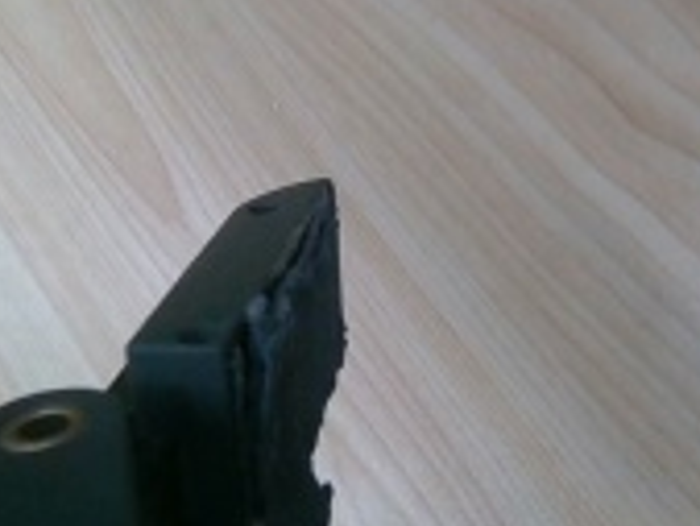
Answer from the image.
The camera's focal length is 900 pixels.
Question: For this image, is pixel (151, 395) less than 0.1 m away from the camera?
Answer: Yes

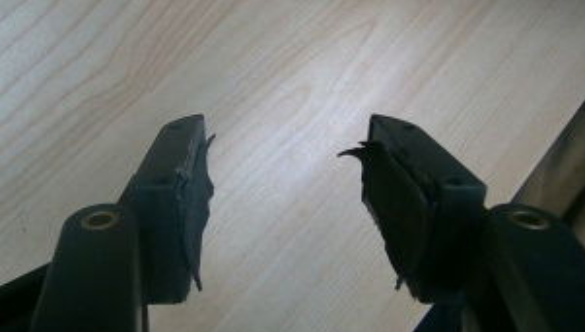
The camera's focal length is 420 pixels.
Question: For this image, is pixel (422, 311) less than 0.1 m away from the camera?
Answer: No

